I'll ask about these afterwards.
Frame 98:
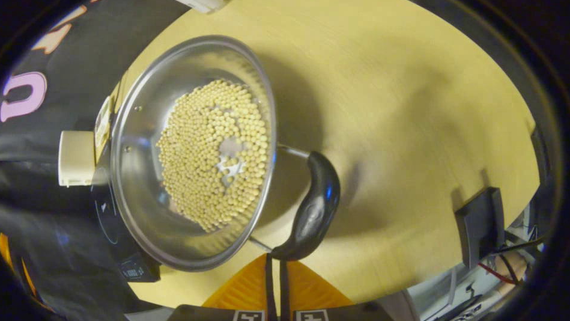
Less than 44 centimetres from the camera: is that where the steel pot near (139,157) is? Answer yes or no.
yes
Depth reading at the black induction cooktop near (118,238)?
About 25.6 centimetres.
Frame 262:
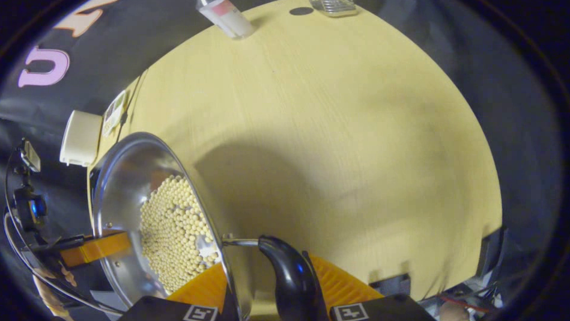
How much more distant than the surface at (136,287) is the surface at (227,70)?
15.5 centimetres, approximately.
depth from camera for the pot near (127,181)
20.1 centimetres or so.
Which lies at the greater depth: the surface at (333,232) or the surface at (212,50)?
My answer is the surface at (212,50).
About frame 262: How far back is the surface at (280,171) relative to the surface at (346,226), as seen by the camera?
The surface at (280,171) is farther by 4.0 centimetres.
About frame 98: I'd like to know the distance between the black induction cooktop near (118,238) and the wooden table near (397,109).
51.9 centimetres or so.
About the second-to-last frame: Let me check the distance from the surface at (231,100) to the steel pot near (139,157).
~17.7 centimetres
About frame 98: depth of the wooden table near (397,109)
Depth: 15.5 centimetres.
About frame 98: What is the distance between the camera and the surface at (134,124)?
Somewhere near 21.8 centimetres.
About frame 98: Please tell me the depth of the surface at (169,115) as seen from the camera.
Maybe 25.1 centimetres.
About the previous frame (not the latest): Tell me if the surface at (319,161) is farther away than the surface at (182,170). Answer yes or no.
no
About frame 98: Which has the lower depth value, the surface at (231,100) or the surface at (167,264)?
Should be the surface at (167,264).
